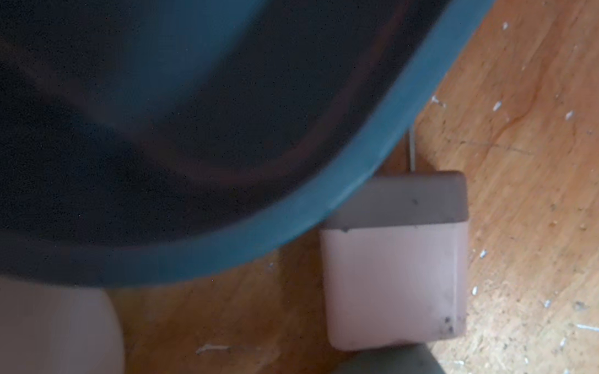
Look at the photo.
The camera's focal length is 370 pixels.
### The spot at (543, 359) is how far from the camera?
~11.3 centimeters.

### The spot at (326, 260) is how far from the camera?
~10.1 centimeters.

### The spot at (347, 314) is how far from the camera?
~9.9 centimeters.

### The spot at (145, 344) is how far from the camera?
~12.5 centimeters.

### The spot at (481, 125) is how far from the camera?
~11.8 centimeters.

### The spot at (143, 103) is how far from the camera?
~12.1 centimeters.

